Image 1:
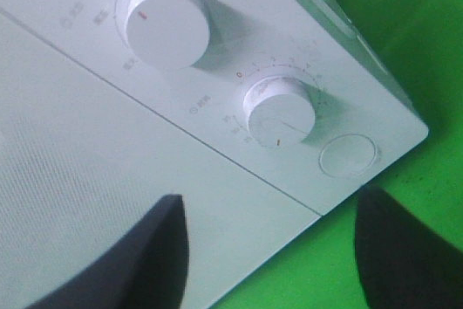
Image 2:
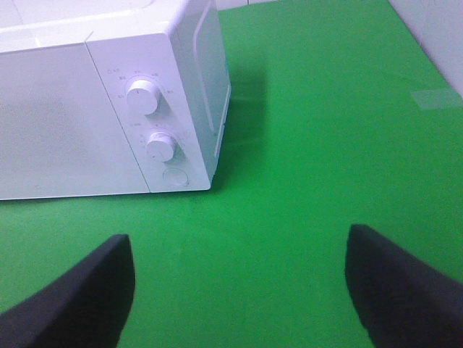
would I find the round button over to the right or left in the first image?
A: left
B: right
B: right
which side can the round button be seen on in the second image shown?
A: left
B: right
A: left
